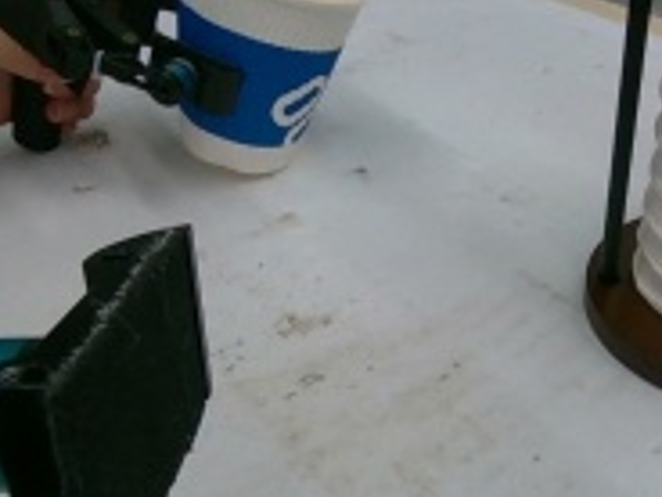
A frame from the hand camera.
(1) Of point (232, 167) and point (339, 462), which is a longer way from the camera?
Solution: Point (232, 167).
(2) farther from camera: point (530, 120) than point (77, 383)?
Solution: Yes.
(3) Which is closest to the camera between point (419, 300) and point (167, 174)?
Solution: Point (419, 300).
